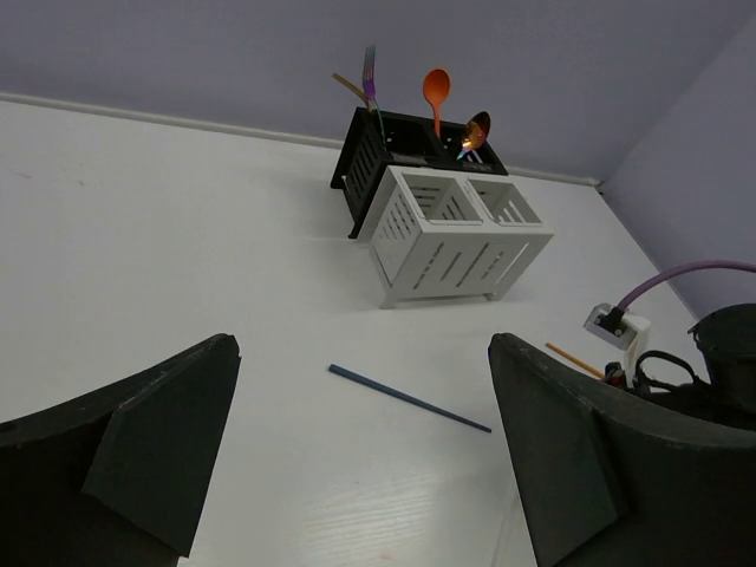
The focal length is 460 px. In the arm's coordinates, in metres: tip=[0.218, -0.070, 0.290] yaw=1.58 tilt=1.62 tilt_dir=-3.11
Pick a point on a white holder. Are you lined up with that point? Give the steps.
White holder: at (455, 233)
Going straight down, the gripper lands at: (250, 550)
Gap right in the image ≈ 0.142 m
Gap up in the image ≈ 0.276 m
Image right, in the arm's axes = (cos(yaw), sin(yaw)) = (cos(1.58), sin(1.58)) = (-0.009, 1.000)
Image up, in the arm's axes = (-sin(yaw), cos(yaw)) = (-1.000, -0.009)
Move = gap right * image right + gap up * image up = 0.142 * (-0.009, 1.000) + 0.276 * (-1.000, -0.009) = (-0.277, 0.140) m
Goal = tip + move = (0.218, -0.070) + (-0.277, 0.140) = (-0.059, 0.070) m
Distance to move = sqrt((-0.277)^2 + 0.140^2) = 0.310 m
Lined up (within 0.02 m)? 0.310 >= 0.02, so no
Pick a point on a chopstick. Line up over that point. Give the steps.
Chopstick: at (334, 369)
Going straight down, the gripper lands at: (250, 550)
Gap right in the image ≈ 0.054 m
Gap up in the image ≈ 0.171 m
Image right, in the arm's axes = (cos(yaw), sin(yaw)) = (cos(1.58), sin(1.58)) = (-0.009, 1.000)
Image up, in the arm's axes = (-sin(yaw), cos(yaw)) = (-1.000, -0.009)
Move = gap right * image right + gap up * image up = 0.054 * (-0.009, 1.000) + 0.171 * (-1.000, -0.009) = (-0.171, 0.052) m
Goal = tip + move = (0.218, -0.070) + (-0.171, 0.052) = (0.047, -0.018) m
Distance to move = sqrt((-0.171)^2 + 0.052^2) = 0.179 m
Lined up already (within 0.02 m)? 0.179 >= 0.02, so no
